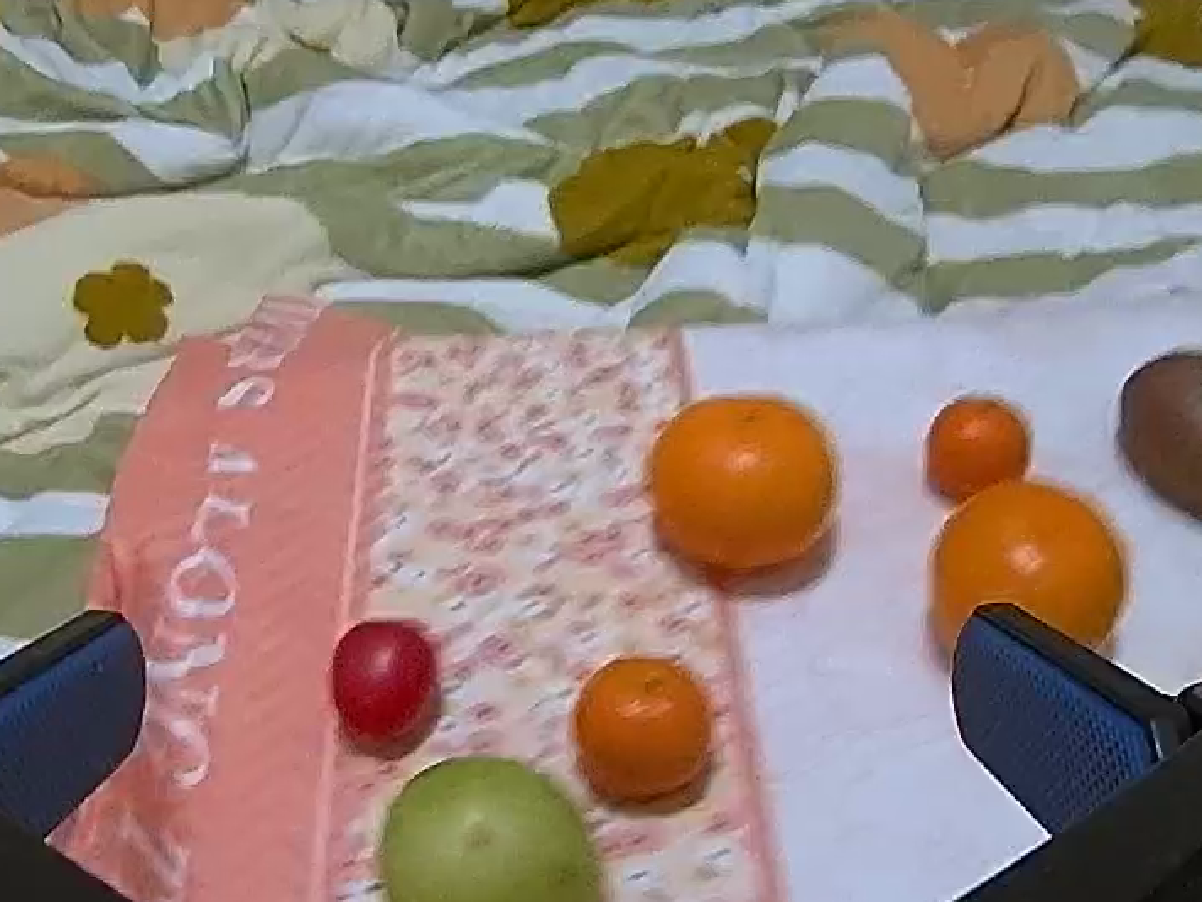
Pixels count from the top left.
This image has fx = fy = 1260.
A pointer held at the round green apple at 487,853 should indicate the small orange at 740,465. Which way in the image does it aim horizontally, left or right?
Right

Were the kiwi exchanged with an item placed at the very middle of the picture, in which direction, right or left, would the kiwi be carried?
Left

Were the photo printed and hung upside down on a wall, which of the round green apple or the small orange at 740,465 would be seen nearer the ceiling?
The round green apple

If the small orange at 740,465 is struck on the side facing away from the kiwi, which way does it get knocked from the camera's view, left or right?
Right

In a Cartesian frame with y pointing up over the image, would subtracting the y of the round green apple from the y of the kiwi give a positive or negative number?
Positive

